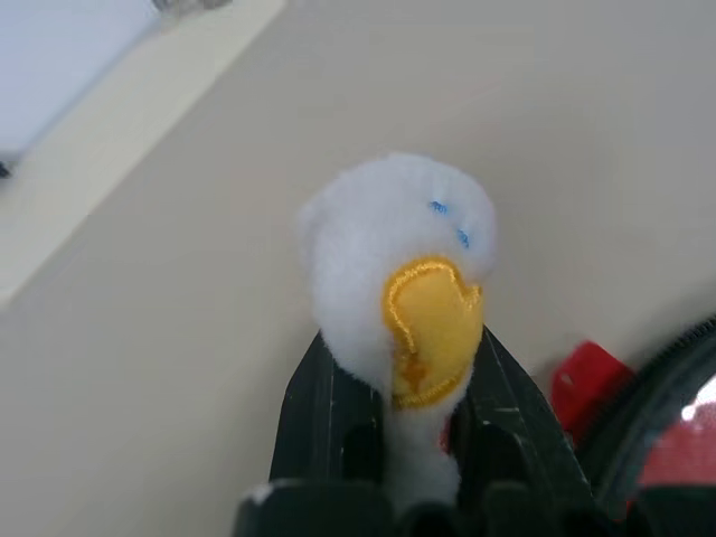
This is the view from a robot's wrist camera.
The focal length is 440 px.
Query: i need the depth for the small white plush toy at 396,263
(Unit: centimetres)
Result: 6.3 cm
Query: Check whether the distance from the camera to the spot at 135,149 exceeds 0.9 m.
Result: no
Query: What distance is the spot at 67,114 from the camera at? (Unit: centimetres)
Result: 48.9 cm
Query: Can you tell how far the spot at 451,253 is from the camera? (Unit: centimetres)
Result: 6.7 cm
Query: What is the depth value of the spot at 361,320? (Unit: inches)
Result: 2.5 in
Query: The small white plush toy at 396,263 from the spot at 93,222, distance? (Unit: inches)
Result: 13.3 in
